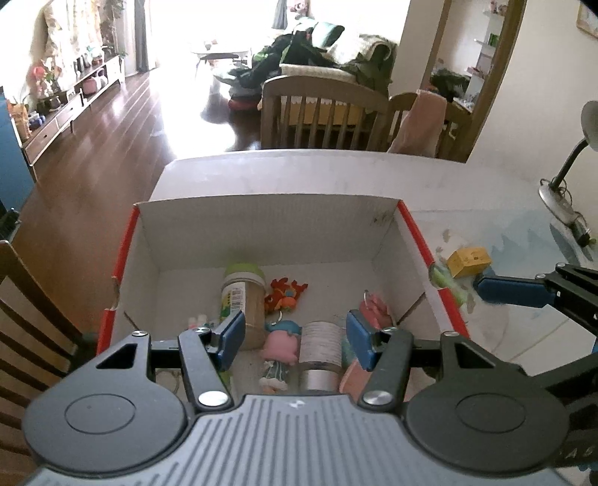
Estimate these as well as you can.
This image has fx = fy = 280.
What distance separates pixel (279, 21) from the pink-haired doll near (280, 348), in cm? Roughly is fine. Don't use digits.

four hundred seventy-two centimetres

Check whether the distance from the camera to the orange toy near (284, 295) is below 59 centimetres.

yes

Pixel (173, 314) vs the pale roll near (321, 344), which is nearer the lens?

the pale roll near (321, 344)

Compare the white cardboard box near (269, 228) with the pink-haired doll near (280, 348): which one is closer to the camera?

the pink-haired doll

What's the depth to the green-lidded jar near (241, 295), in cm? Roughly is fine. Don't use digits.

twenty-six centimetres

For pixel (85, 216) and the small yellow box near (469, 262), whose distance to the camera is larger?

pixel (85, 216)

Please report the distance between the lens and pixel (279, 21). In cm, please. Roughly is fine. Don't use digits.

three hundred twenty-six centimetres

